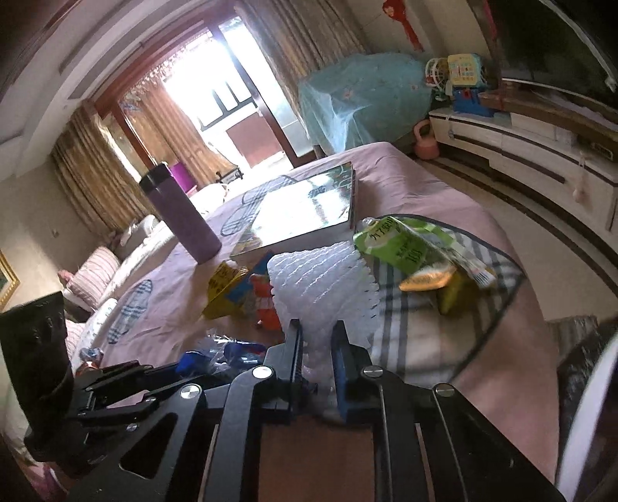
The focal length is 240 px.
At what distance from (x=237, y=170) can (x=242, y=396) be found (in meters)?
3.767

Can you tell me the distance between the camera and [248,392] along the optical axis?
0.222 ft

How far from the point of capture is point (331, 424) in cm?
13.0

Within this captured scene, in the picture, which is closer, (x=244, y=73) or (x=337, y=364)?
(x=337, y=364)

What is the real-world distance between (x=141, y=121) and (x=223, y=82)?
1.366 m

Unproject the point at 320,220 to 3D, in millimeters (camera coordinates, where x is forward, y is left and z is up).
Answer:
(256, -7, 49)

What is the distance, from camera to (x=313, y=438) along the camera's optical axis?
126mm

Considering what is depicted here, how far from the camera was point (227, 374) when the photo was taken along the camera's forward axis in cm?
13.0

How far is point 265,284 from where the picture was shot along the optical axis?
180 mm

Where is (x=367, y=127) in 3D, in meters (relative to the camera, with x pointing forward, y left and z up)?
(1.178, -0.310, 0.794)

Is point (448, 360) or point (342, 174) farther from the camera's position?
point (342, 174)

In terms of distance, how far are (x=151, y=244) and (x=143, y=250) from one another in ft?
0.380

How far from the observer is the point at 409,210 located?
9.27 inches

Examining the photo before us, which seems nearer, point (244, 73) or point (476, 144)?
point (476, 144)

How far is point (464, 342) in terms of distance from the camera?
122 millimetres

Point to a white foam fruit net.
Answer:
(320, 285)

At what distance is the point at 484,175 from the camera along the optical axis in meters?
0.950

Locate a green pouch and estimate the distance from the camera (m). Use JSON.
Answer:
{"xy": [410, 248], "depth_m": 0.172}

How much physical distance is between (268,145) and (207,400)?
3.714m
